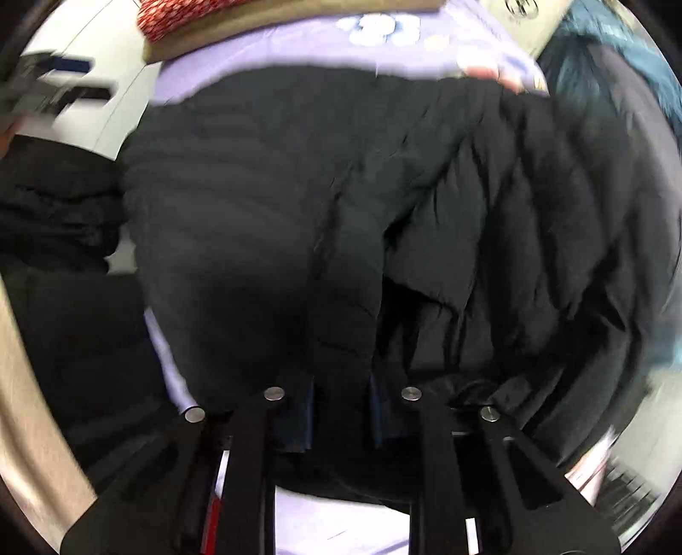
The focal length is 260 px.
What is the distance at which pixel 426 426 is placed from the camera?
0.061 meters

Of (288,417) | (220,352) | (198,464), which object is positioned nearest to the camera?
(198,464)

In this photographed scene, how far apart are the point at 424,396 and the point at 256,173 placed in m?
0.164

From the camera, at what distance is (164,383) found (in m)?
0.262

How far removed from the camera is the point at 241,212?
0.517 ft

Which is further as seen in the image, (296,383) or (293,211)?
(293,211)

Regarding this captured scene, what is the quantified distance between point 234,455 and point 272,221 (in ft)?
0.438

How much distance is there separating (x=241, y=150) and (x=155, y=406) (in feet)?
1.003

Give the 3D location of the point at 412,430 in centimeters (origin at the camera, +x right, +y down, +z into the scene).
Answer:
(2.1, 4.4, 6.4)

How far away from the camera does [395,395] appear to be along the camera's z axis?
78 millimetres

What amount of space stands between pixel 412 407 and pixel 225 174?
179mm

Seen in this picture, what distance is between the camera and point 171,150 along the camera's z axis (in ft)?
0.565

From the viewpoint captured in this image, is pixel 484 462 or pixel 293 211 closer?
pixel 484 462

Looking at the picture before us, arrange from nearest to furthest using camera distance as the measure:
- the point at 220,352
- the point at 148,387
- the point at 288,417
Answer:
the point at 288,417
the point at 220,352
the point at 148,387

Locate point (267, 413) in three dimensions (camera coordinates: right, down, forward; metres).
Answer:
(-0.021, 0.040, 0.068)

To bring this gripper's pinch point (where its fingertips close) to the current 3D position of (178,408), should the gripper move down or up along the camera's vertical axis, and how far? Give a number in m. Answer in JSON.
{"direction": "down", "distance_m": 0.132}

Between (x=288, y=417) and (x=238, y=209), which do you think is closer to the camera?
(x=288, y=417)

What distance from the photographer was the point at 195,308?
14.9 centimetres

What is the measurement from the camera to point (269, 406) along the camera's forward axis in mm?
71

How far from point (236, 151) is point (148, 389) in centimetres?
29.3

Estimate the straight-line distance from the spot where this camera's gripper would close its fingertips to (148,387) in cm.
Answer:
28.3

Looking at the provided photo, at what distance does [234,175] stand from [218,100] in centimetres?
10.2

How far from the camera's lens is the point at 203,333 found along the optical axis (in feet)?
0.484

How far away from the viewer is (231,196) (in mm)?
160

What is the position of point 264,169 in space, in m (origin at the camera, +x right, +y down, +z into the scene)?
(-0.051, -0.075, 0.164)

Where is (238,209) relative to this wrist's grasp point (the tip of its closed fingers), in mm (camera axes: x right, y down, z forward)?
(-67, -81, 29)

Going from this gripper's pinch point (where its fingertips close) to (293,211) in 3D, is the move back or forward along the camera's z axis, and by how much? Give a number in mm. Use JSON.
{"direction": "forward", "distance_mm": 28}
